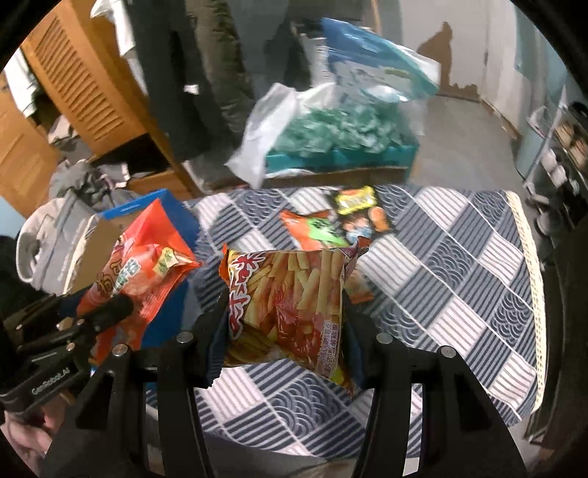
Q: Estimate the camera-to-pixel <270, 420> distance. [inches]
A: 8.4 inches
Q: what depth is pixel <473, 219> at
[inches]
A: 10.9 inches
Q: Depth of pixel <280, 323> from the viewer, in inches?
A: 3.6 inches
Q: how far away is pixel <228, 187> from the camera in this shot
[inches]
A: 33.9 inches
